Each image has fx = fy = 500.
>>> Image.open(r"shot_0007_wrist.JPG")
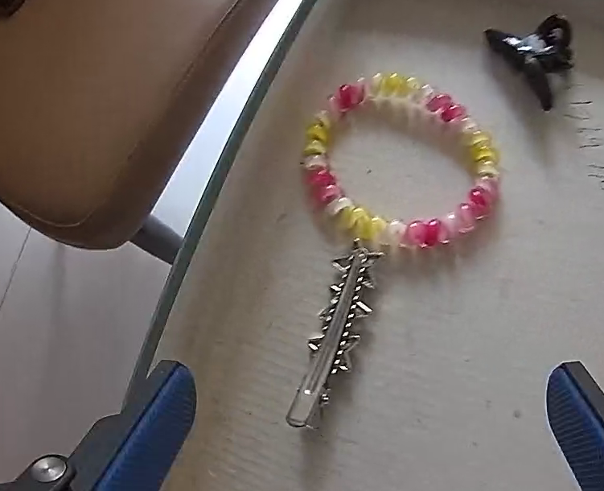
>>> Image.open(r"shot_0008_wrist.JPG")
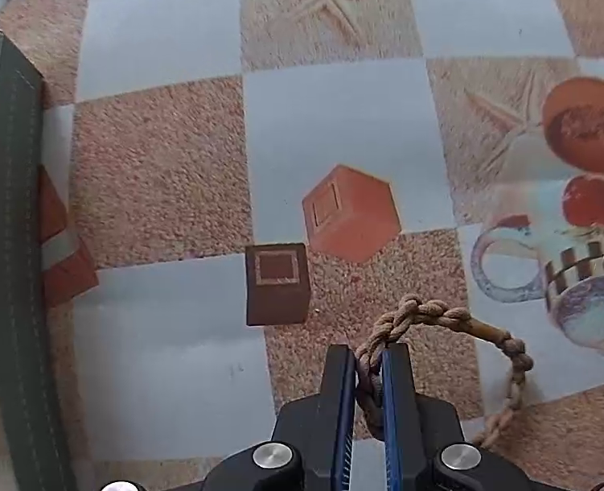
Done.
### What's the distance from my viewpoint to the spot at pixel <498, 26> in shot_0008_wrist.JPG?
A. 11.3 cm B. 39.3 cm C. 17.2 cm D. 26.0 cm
C.

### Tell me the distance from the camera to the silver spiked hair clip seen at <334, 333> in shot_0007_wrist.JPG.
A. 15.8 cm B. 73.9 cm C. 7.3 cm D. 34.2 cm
A.

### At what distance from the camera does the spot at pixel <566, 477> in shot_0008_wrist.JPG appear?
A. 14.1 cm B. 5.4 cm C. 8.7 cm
A.

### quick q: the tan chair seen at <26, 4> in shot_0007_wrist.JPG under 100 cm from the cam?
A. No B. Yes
B.

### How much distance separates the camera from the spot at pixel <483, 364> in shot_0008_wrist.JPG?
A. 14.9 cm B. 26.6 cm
A.

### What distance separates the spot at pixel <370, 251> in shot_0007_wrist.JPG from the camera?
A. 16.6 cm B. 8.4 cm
A.

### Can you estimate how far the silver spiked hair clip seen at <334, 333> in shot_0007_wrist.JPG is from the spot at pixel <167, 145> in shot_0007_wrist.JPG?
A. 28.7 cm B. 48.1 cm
A.

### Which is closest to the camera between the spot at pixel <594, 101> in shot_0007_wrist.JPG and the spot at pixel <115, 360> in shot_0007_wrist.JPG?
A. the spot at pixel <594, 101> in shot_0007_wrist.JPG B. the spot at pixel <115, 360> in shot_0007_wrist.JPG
A.

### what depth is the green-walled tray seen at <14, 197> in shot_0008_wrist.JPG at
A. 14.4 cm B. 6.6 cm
A.

